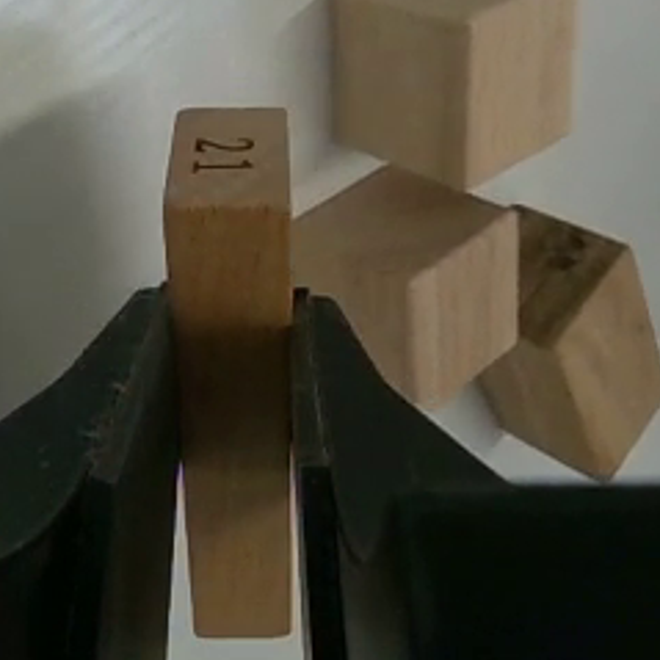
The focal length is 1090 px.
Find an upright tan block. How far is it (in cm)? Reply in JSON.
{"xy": [227, 211], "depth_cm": 12.1}
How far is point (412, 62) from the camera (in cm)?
17.1
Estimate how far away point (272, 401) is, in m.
0.132
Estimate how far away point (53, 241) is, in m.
0.156
